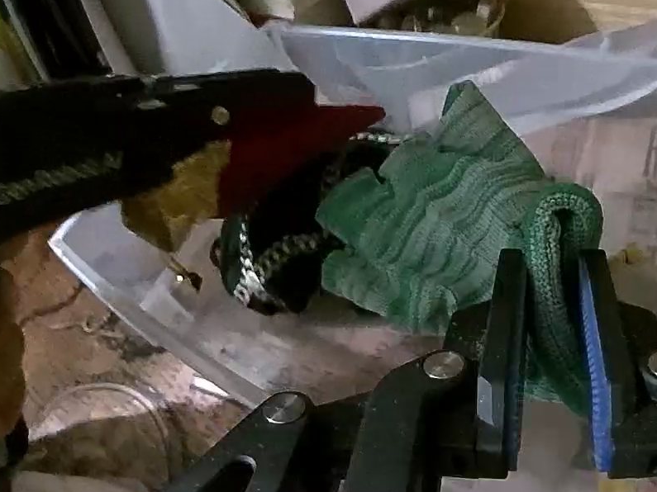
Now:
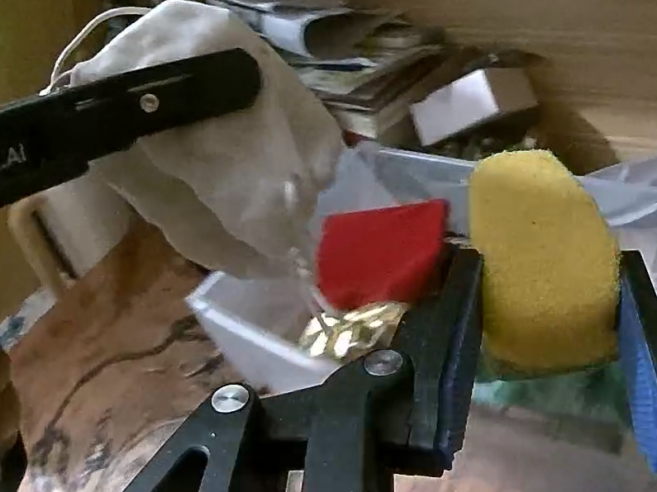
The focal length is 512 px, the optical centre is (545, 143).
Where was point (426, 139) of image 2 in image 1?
[357, 14]
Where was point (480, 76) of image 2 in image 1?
out of view
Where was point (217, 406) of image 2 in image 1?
on the gripper
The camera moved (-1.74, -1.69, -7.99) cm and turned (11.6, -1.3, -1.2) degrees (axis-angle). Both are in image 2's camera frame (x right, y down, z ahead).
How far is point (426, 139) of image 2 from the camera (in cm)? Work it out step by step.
Match in image 1: (357, 14)
Lens distortion: too large to triangulate
Depth ≈ 38.0 cm
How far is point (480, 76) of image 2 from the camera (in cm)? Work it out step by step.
Match in image 1: out of view, so can't triangulate
Depth ≈ 35.2 cm
